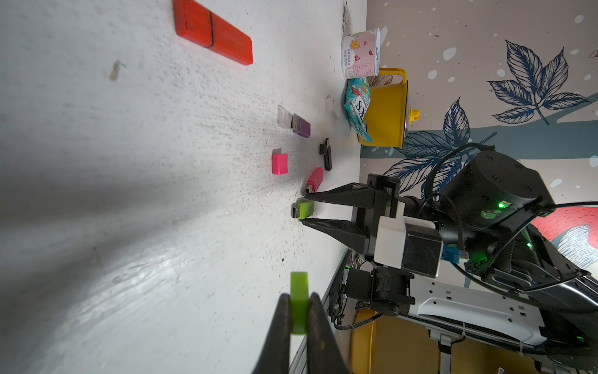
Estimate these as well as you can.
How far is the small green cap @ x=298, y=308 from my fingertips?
0.9 centimetres
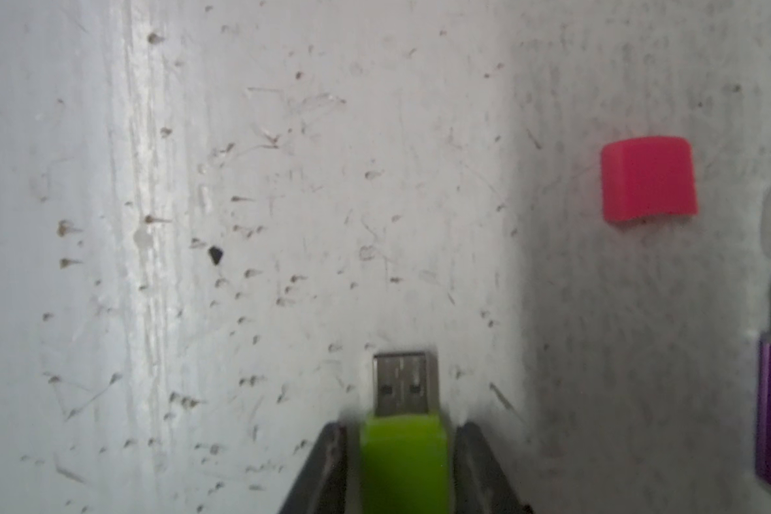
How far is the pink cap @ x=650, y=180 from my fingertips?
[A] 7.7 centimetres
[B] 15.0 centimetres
[A]
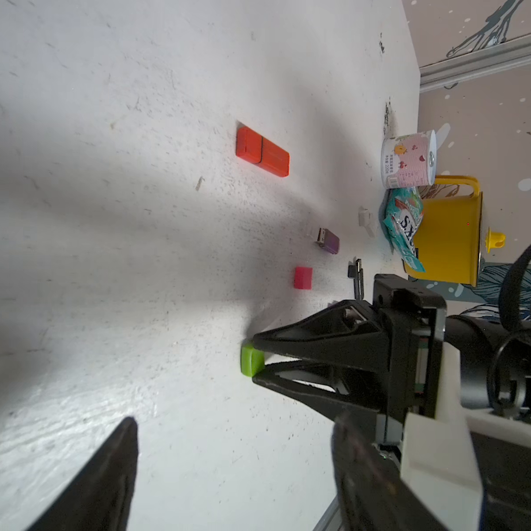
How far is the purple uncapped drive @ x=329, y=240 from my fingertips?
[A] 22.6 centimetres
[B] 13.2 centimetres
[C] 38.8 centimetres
[A]
